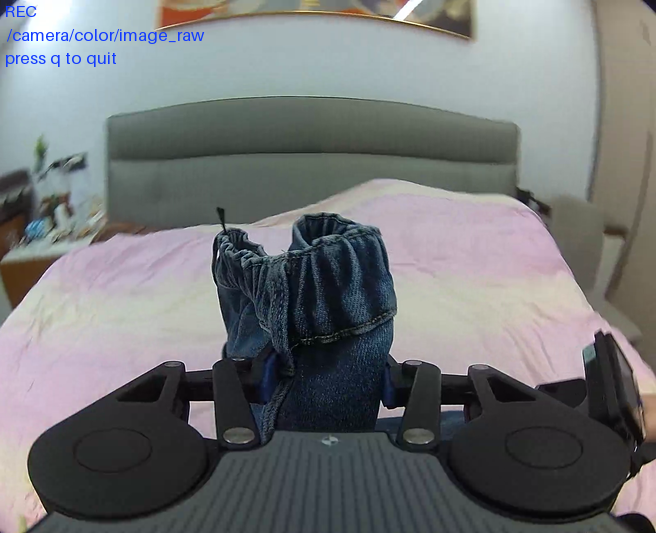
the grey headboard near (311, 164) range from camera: 1093 millimeters.
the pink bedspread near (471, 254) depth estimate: 799 millimeters.
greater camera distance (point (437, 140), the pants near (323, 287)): Point (437, 140).
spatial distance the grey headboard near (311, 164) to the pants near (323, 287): 1067 millimeters.
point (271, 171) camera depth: 1078 millimeters.
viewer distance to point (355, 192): 1023 millimeters.
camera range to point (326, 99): 1036 millimeters.
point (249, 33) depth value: 946 millimeters.
